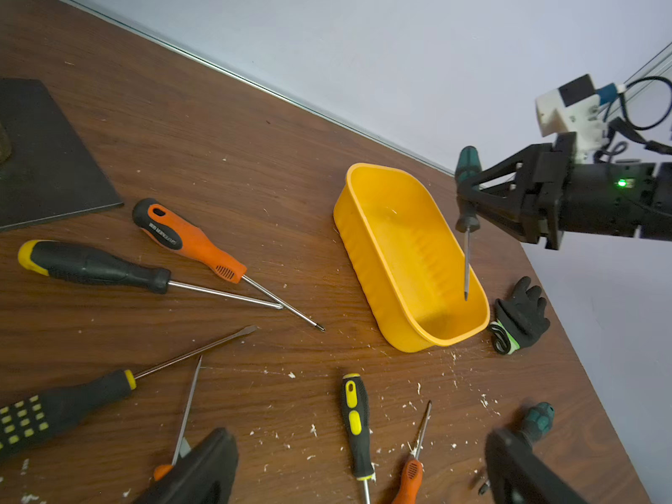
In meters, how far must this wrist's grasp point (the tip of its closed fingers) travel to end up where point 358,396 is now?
0.18

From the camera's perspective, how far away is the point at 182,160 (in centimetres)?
33.6

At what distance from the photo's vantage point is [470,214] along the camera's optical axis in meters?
0.31

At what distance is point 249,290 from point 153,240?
9.1 cm

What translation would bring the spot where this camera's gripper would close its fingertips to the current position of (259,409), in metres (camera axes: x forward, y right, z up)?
(0.147, -0.071, -0.069)

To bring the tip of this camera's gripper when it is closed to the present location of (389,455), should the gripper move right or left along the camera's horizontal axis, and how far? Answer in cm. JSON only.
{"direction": "right", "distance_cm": 4.7}

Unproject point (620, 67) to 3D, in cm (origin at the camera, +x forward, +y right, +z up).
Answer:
(58.6, 61.0, 36.9)

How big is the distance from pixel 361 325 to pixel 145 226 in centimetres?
23.0

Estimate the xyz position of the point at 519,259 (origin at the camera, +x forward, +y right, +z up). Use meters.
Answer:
(0.646, 0.443, -0.019)

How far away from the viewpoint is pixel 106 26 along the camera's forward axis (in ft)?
1.26

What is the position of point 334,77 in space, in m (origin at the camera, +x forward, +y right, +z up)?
(0.518, 0.002, 0.283)

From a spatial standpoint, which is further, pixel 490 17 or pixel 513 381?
pixel 490 17

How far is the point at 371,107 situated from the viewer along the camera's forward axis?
0.57 meters

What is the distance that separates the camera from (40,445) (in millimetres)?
177

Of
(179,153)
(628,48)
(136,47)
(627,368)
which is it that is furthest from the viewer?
(628,48)

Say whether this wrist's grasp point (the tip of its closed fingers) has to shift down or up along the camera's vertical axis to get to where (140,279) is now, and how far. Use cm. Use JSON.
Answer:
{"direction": "up", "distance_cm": 3.6}

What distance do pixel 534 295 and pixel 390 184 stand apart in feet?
1.29

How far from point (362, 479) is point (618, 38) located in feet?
2.76

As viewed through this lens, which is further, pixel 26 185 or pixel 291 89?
pixel 291 89

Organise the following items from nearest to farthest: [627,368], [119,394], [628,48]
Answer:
[119,394], [627,368], [628,48]

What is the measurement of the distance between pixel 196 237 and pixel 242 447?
17.0 centimetres

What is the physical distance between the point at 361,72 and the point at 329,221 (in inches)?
11.37

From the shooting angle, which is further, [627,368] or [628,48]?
[628,48]

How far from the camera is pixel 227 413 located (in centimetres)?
22.6

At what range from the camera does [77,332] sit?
0.21 meters

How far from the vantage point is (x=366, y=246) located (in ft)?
1.08

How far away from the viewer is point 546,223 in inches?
9.44
